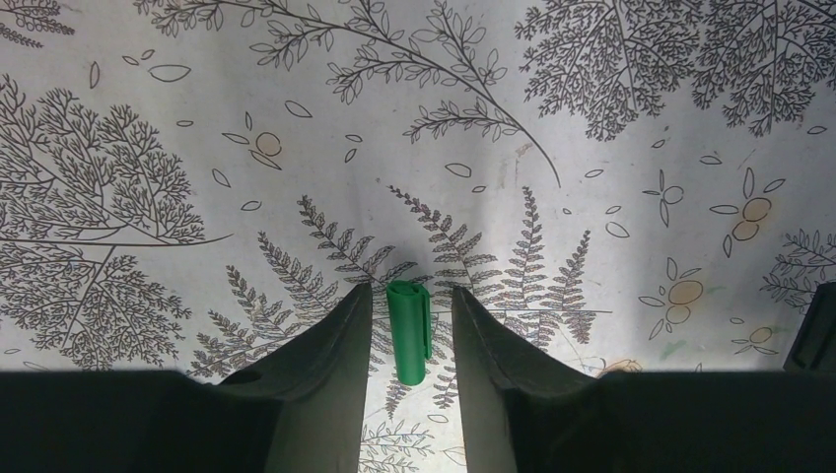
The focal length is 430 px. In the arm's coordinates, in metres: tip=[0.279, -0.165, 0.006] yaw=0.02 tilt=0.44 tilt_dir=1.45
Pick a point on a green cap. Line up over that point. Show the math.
Green cap: at (407, 296)
Spot straight below the gripper: (413, 294)
Offset right in the picture ≈ -0.003 m
Offset up in the picture ≈ 0.003 m
Picture right, in the arm's axes = (cos(yaw), sin(yaw)) = (cos(0.02), sin(0.02)) = (1.000, 0.020)
Picture up, in the arm's axes = (-sin(yaw), cos(yaw)) = (-0.020, 1.000)
Move = offset right * picture right + offset up * picture up = -0.003 * (1.000, 0.020) + 0.003 * (-0.020, 1.000) = (-0.003, 0.003) m
Target = tip + move = (0.279, -0.165) + (-0.003, 0.003) = (0.276, -0.162) m
Length of the move = sqrt((-0.003)^2 + 0.003^2) = 0.004 m
Lined up to begin with (within 0.02 m)? 0.004 < 0.02, so yes
